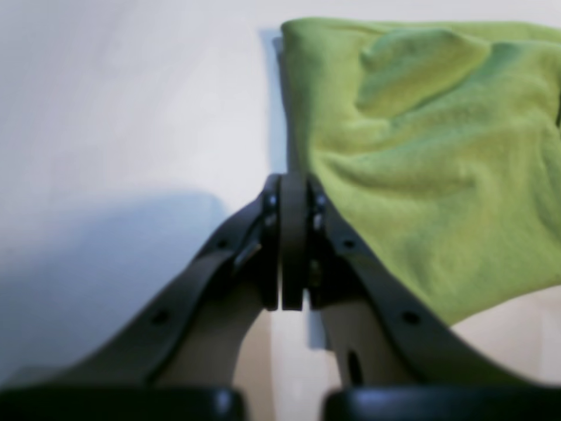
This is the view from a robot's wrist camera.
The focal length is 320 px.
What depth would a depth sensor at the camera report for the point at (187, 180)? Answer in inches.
5.3
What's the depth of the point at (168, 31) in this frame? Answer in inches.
5.5
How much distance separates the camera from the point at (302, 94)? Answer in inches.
5.6
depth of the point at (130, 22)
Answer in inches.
5.3
